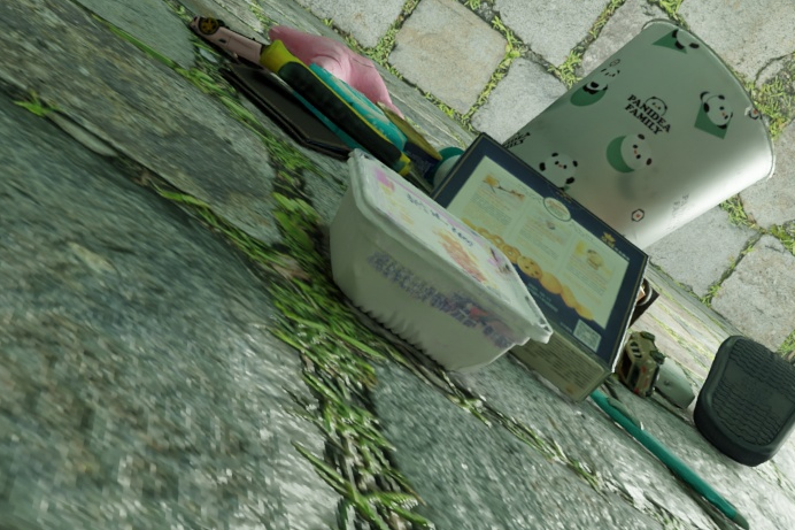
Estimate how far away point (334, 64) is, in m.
1.324
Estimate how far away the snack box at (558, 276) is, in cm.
82.9
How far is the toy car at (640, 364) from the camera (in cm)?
101.3
